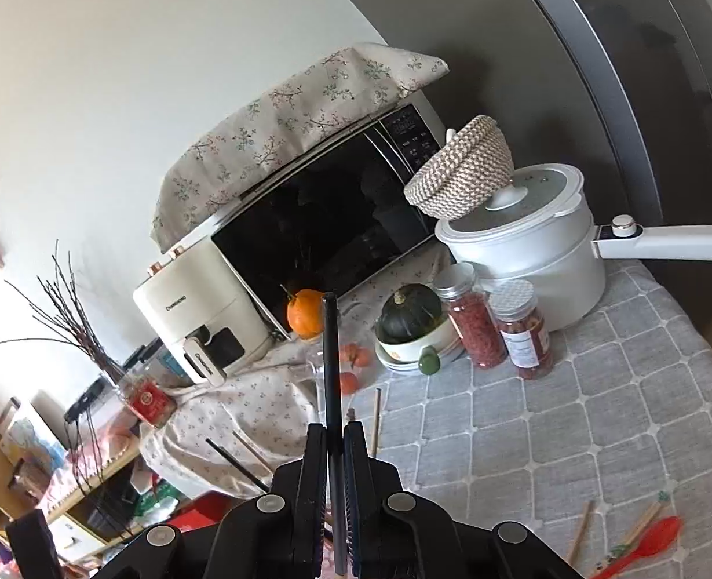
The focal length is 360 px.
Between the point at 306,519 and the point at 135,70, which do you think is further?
the point at 135,70

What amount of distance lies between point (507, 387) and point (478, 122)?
1.131 feet

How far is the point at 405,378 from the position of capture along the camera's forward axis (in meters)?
0.557

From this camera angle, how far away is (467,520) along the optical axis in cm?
29.9

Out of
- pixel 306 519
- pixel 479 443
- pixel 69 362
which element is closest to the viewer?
pixel 306 519

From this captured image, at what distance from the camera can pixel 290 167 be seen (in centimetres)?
59.1

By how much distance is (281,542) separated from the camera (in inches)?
2.46

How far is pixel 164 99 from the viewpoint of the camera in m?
0.768

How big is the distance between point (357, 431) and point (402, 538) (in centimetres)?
4.3

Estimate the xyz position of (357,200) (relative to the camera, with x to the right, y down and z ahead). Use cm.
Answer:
(0.4, -16.1, 63.2)

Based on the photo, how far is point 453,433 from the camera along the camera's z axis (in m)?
0.413

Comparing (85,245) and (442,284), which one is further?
(85,245)

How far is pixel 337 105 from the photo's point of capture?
21.71 inches

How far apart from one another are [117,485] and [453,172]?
120.3 cm

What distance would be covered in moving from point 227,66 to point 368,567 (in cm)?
104.2

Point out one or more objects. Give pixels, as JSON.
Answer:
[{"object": "red spoon", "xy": [642, 549]}]

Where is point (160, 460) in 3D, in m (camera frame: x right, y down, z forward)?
(-0.468, 0.394, 0.685)

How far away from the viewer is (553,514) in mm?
250
